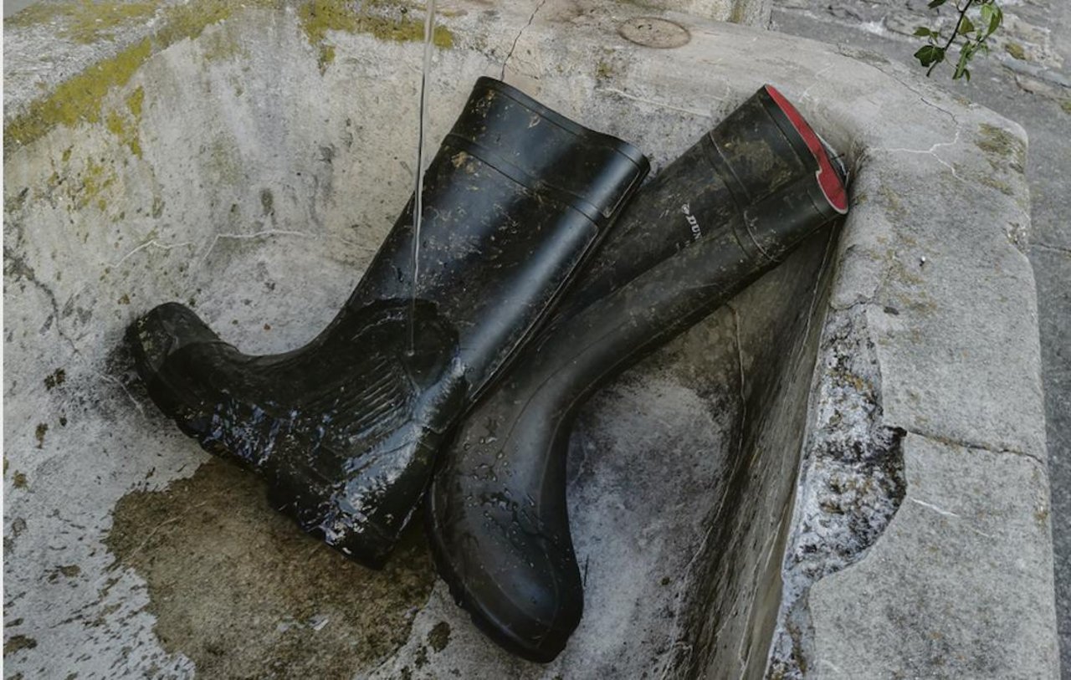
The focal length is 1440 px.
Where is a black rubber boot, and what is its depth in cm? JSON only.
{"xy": [607, 339], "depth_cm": 106.2}
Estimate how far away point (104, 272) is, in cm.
107.9
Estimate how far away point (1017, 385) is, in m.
0.89
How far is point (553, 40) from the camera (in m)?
1.15
